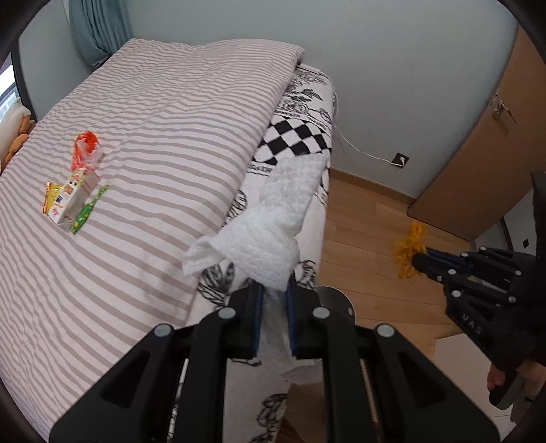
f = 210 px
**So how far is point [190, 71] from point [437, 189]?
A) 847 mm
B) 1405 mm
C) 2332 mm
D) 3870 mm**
B

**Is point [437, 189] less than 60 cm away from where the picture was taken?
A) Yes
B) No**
B

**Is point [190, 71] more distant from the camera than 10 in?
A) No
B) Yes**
B

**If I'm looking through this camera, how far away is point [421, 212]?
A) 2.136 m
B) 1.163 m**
B

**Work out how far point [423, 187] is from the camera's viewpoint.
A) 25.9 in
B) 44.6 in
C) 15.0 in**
B

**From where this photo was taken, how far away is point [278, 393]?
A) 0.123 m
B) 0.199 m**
B

